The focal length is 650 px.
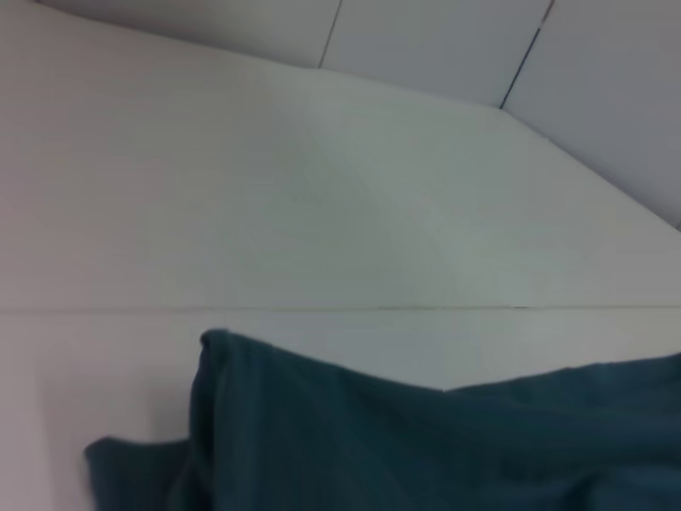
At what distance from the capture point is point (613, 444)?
0.403m

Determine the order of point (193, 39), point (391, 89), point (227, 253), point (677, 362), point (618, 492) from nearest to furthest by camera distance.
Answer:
point (618, 492) → point (227, 253) → point (677, 362) → point (193, 39) → point (391, 89)

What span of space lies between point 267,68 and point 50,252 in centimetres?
59.6

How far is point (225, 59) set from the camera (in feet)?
2.936

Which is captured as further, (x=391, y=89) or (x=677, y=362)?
(x=391, y=89)

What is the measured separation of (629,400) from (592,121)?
0.711 meters

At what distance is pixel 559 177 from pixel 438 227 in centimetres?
39.1

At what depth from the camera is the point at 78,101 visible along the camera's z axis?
23.98 inches

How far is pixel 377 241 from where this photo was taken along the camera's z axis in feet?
1.863

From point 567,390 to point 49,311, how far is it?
33.8cm

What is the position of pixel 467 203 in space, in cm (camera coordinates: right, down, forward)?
(15.0, -6.2, 72.8)

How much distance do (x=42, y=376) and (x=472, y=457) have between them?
0.227 metres

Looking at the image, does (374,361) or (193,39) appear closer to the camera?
(374,361)

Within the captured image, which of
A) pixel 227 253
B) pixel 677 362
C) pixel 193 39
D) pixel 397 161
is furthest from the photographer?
pixel 193 39

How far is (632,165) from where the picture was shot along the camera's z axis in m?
1.007

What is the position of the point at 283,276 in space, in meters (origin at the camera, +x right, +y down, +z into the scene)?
(-0.036, 0.012, 0.469)

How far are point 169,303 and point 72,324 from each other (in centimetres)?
6.0

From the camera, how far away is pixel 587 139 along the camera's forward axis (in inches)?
42.18

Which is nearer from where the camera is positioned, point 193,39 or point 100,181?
point 100,181

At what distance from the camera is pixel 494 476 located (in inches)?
13.96

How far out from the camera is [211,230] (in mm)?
489

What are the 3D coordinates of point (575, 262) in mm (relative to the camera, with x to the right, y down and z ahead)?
(253, 3, 683)

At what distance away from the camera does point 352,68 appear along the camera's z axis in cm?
103.2
